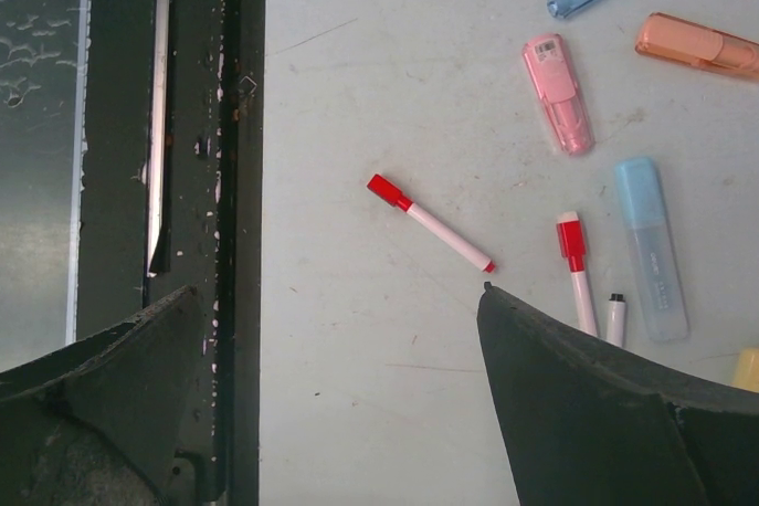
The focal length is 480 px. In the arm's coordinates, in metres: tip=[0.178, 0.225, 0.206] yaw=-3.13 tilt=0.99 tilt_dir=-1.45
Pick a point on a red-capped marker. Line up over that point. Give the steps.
Red-capped marker: pixel (388, 191)
Where the gripper would land: (385, 289)
Gap right in the picture ≈ 0.003 m
Gap up in the picture ≈ 0.069 m
Picture right, in the arm's axes = (cos(yaw), sin(yaw)) = (cos(-3.13), sin(-3.13)) = (-1.000, -0.012)
Picture up, in the arm's axes = (-sin(yaw), cos(yaw)) = (0.012, -1.000)
Move = gap right * picture right + gap up * picture up = 0.003 * (-1.000, -0.012) + 0.069 * (0.012, -1.000) = (-0.002, -0.069) m
Goal = tip + move = (0.178, 0.225) + (-0.002, -0.069) = (0.176, 0.156) m
Distance to move = sqrt((-0.002)^2 + (-0.069)^2) = 0.069 m
Lined up to begin with (within 0.02 m)? 0.069 >= 0.02, so no
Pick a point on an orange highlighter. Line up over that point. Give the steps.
Orange highlighter: pixel (677, 41)
Where the gripper would land: (385, 289)
Gap right in the picture ≈ 0.194 m
Gap up in the picture ≈ 0.163 m
Picture right, in the arm's axes = (cos(yaw), sin(yaw)) = (cos(-3.13), sin(-3.13)) = (-1.000, -0.012)
Picture up, in the arm's axes = (-sin(yaw), cos(yaw)) = (0.012, -1.000)
Move = gap right * picture right + gap up * picture up = 0.194 * (-1.000, -0.012) + 0.163 * (0.012, -1.000) = (-0.192, -0.165) m
Goal = tip + move = (0.178, 0.225) + (-0.192, -0.165) = (-0.014, 0.060) m
Distance to move = sqrt((-0.192)^2 + (-0.165)^2) = 0.253 m
Lined up to begin with (within 0.02 m)? 0.253 >= 0.02, so no
